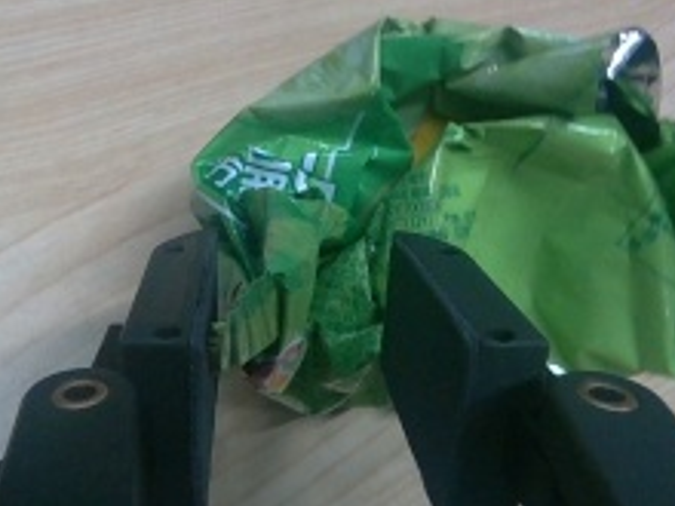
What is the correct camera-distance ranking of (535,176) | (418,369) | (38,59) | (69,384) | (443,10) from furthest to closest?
(443,10), (38,59), (535,176), (418,369), (69,384)

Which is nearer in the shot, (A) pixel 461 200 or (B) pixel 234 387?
(A) pixel 461 200

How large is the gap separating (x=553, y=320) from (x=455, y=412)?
0.045 metres

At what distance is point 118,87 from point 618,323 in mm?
132

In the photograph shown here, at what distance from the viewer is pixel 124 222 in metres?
0.151

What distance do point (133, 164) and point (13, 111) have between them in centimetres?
3.4

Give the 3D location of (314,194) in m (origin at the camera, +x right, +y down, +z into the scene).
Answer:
(-0.004, -0.009, 0.104)

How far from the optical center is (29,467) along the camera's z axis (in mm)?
57

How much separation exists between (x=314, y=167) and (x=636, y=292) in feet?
0.185

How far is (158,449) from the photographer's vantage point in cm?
7.6

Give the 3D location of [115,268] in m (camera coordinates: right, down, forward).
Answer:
(-0.050, 0.003, 0.144)

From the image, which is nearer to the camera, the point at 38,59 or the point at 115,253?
the point at 115,253

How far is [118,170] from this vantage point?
0.158 metres

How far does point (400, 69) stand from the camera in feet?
0.399

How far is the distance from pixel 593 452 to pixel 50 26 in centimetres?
17.6

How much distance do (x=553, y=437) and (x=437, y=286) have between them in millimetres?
24

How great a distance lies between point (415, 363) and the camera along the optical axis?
0.092m

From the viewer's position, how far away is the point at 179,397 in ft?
0.246

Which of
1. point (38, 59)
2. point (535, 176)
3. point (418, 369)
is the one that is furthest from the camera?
point (38, 59)

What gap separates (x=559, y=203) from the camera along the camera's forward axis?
115mm

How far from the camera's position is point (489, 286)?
89mm

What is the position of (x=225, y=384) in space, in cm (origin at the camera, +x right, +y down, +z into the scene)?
(-2.3, 2.7, 13.6)

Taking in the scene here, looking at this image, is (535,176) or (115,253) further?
(115,253)
